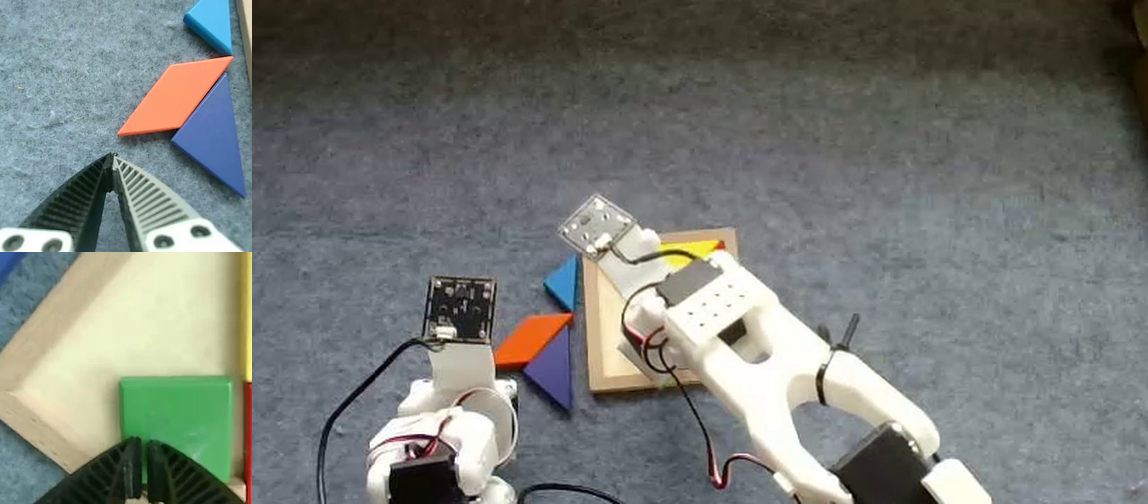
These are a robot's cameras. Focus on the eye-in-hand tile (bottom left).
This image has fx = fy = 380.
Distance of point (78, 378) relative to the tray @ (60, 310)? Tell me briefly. The distance separating the tray @ (60, 310) and point (78, 378) is roughly 22mm.
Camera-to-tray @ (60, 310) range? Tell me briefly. The depth of the tray @ (60, 310) is 114mm.
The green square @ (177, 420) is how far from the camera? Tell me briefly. The camera is separated from the green square @ (177, 420) by 114mm.
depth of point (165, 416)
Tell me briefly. Point (165, 416) appears at a camera distance of 114mm.
